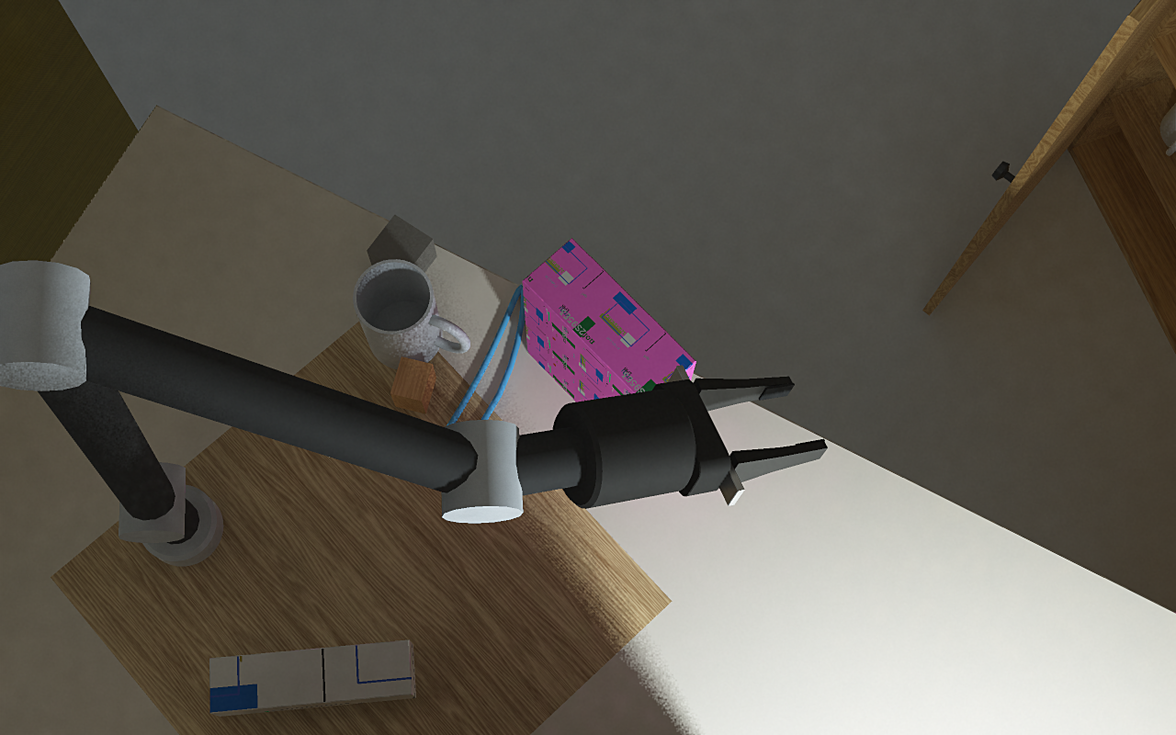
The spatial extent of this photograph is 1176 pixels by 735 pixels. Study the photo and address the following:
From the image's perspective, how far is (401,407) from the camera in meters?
1.38

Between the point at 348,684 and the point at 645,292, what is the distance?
118.8 cm

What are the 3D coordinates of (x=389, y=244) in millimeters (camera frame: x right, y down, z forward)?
(-190, -117, 1386)

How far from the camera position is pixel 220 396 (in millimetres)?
853

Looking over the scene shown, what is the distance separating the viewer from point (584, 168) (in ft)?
7.91

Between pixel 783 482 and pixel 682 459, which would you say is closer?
pixel 682 459

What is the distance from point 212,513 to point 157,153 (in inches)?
15.20

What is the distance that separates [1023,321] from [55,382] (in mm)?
1828

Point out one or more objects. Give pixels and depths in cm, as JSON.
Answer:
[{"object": "mug", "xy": [399, 308], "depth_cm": 141.0}]

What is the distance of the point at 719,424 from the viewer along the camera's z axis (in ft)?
4.54

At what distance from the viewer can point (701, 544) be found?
4.427 feet

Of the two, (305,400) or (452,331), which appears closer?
(305,400)

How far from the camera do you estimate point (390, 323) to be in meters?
1.41

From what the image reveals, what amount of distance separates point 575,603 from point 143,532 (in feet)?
1.27

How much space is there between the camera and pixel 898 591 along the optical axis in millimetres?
1339

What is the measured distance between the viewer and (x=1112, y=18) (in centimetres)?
251.3

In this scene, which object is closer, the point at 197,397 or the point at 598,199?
the point at 197,397

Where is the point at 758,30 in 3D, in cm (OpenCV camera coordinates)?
(29.3, -57.8, 249.4)
